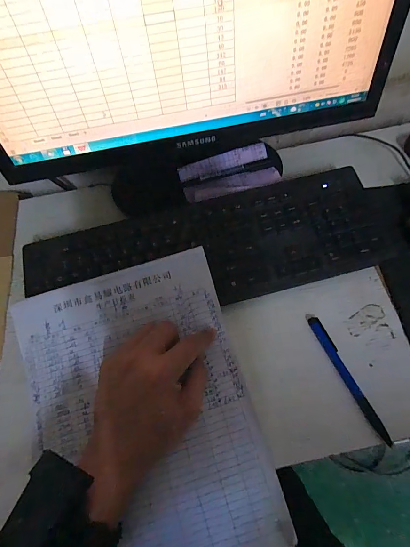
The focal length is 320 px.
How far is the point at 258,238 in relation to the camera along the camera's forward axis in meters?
0.382

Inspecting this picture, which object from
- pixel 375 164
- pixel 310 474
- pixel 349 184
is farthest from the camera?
pixel 310 474

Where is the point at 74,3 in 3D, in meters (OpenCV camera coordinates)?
(-0.107, -0.220, 0.261)

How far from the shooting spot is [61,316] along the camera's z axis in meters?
0.345

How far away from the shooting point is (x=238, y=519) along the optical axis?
0.922 ft

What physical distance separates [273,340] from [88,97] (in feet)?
1.032

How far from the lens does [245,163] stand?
1.482 ft

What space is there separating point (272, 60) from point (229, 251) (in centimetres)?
20.1

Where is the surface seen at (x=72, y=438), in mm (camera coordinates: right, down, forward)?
(-130, 161, 312)

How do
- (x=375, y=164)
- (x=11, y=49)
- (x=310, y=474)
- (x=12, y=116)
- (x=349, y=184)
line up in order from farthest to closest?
(x=310, y=474)
(x=375, y=164)
(x=349, y=184)
(x=12, y=116)
(x=11, y=49)

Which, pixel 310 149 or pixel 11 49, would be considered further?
pixel 310 149

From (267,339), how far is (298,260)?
9.8cm

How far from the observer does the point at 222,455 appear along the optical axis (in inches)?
11.67

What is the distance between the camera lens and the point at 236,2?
28.1cm

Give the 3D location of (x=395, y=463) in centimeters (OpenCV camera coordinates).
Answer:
(53.6, 53.3, 89.6)

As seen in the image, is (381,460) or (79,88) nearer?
(79,88)

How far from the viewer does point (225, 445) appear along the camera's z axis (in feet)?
0.985

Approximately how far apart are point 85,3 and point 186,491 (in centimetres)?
42.4

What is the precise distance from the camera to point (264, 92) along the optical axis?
34.5cm

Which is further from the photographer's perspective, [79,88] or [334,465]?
[334,465]

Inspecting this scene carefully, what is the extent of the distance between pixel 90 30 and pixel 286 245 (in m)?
0.283

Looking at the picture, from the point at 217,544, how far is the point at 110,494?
11.0cm

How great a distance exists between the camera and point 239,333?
35.2 cm
